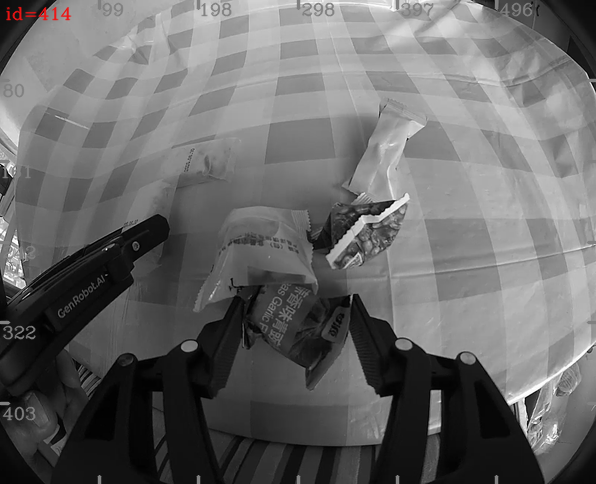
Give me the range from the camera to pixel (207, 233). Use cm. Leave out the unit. 15.9
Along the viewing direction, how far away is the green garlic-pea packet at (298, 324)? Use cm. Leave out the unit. 10.8
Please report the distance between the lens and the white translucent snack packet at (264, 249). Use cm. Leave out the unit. 10.7
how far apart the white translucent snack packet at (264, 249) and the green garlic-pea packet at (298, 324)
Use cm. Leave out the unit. 4.0
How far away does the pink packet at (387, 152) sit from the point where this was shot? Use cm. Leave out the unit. 13.5
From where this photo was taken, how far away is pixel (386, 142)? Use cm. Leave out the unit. 13.6
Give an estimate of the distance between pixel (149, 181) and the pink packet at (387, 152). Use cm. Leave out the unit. 22.1
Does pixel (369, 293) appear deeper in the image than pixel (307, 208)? No
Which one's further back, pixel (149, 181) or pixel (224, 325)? pixel (149, 181)
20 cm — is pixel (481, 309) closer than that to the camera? Yes
